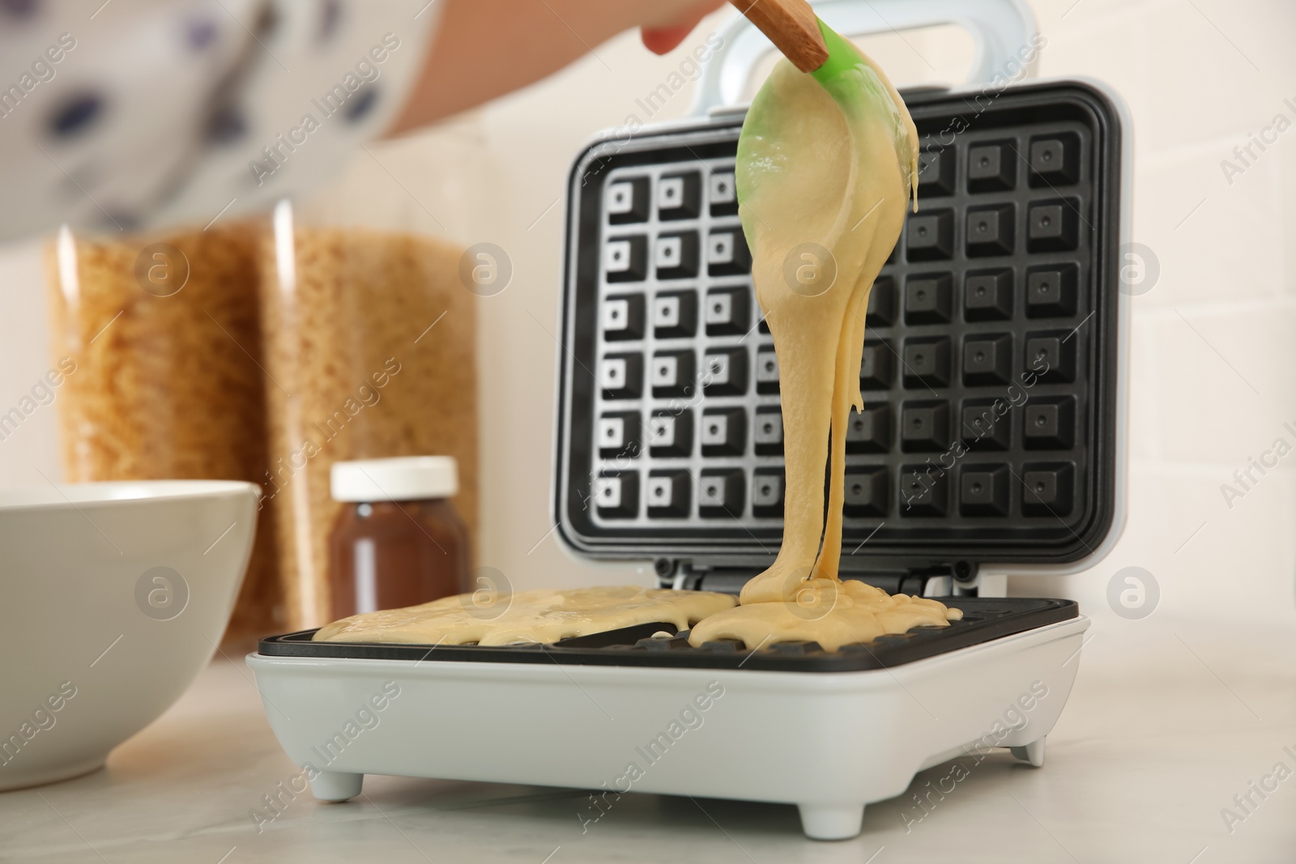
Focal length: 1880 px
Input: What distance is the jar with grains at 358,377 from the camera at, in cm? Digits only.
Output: 101.6
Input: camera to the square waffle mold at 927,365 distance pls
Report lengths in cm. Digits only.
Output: 81.1
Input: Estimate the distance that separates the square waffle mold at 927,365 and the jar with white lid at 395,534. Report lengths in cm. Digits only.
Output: 29.7
